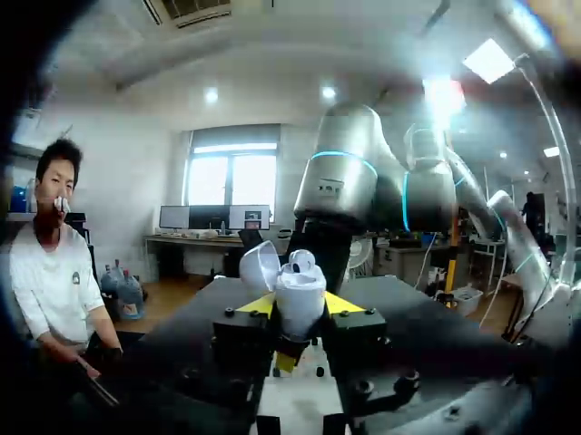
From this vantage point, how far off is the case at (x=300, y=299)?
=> Roughly 9 cm from the viewpoint.
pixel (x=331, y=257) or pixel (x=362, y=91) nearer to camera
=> The closer one is pixel (x=331, y=257).
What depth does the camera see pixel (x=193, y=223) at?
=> I'd say 236 cm.
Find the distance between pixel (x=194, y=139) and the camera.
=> Somewhere near 273 cm.
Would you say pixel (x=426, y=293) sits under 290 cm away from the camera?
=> Yes
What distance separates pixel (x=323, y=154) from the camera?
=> I'd estimate 22 cm.
